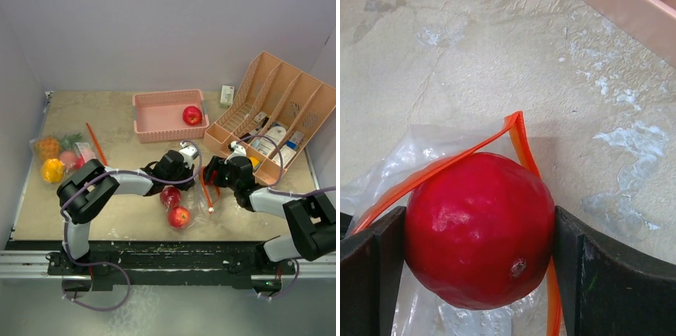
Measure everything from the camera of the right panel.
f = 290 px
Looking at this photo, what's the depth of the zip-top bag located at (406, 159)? around 22.2 cm
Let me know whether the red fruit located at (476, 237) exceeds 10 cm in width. nope
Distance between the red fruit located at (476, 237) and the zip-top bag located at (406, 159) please around 13.0 cm
